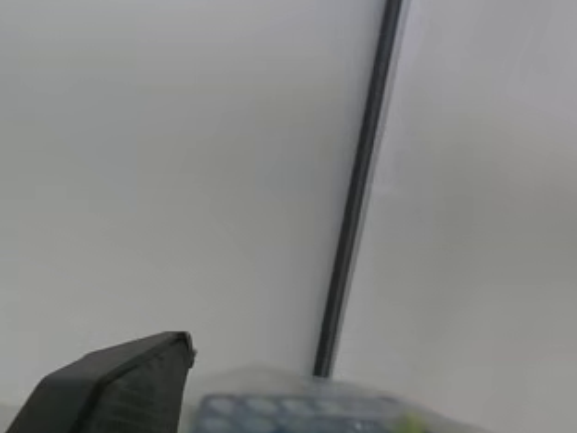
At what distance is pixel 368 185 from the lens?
104.0cm

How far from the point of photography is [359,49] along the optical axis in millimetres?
1007

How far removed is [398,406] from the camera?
2.284 ft

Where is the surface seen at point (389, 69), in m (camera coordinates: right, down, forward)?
(0.138, -0.199, 1.020)

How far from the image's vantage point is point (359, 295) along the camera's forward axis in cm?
108.0

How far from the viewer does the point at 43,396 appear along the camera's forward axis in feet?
0.253

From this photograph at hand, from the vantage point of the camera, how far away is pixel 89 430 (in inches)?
2.82

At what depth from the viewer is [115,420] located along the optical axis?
0.077 m

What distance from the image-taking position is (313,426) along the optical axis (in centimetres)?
62.3

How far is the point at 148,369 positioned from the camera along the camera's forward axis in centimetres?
8.9
